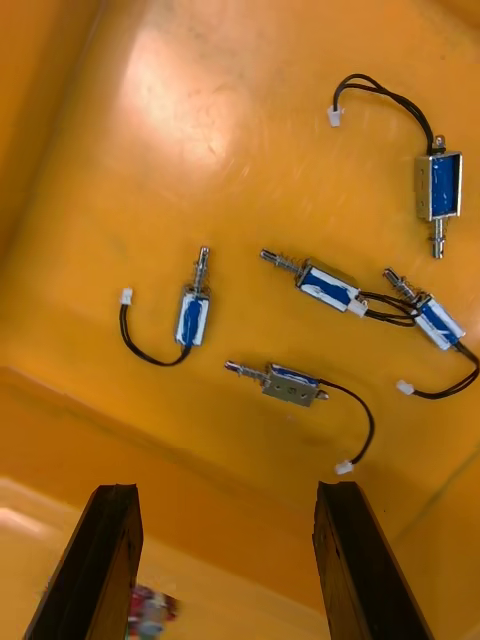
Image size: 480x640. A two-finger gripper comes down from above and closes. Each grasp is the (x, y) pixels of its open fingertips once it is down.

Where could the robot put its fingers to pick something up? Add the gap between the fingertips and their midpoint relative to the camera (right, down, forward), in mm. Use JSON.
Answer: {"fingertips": [[262, 403], [284, 347]], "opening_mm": 38, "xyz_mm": [24, 38, 227]}

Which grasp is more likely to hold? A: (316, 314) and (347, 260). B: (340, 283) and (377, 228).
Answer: A

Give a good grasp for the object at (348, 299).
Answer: [[296, 308], [334, 246]]

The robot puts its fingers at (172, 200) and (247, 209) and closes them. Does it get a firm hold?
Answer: No

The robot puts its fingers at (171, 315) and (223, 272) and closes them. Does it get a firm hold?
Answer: No

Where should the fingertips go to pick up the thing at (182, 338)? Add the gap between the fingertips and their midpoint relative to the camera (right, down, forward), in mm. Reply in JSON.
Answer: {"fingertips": [[162, 288], [231, 299]], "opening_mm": 38, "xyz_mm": [-18, -9, 212]}

